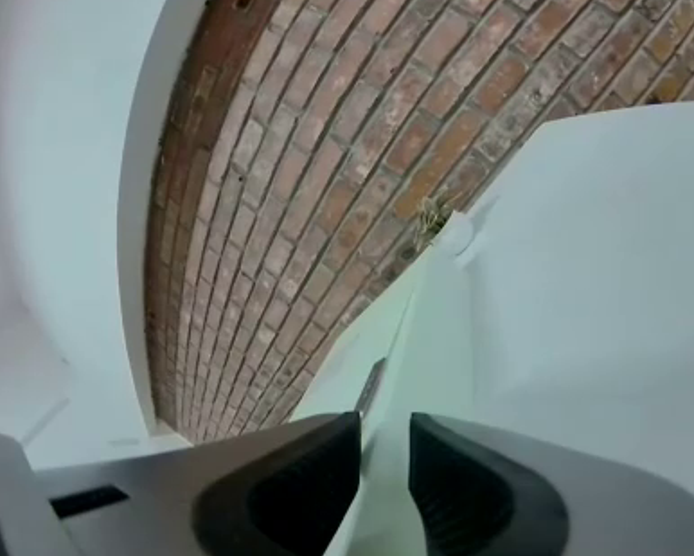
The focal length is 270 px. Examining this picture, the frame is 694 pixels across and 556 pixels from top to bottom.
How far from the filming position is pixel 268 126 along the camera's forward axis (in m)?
0.518

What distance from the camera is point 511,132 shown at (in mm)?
373

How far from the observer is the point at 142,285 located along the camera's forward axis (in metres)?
0.864

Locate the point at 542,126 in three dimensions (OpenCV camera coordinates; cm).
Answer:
(30.1, -24.7, 33.4)

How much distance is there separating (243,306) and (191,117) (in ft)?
1.662

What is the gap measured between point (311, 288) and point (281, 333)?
7.93 inches

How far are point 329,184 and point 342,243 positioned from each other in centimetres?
12.5

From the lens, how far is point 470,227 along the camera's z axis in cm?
32.6

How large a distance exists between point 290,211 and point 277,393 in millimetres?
654

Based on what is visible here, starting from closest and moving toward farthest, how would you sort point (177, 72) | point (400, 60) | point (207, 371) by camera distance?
1. point (400, 60)
2. point (177, 72)
3. point (207, 371)

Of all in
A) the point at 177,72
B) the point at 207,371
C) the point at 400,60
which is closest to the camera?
the point at 400,60

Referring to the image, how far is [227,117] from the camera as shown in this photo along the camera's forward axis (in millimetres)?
538

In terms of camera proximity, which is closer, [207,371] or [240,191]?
[240,191]

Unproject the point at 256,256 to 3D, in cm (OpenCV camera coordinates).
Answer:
(-22.6, -5.4, 67.5)

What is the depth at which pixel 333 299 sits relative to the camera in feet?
2.136

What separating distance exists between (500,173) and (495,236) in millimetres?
233

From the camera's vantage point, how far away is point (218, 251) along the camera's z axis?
712 millimetres

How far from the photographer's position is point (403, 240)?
1.727 feet

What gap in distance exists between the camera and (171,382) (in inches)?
48.77

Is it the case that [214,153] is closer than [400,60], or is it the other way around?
[400,60]

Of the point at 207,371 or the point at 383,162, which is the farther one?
the point at 207,371

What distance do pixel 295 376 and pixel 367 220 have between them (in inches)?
22.26

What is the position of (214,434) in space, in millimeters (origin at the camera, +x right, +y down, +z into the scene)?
(-774, 874, 1380)
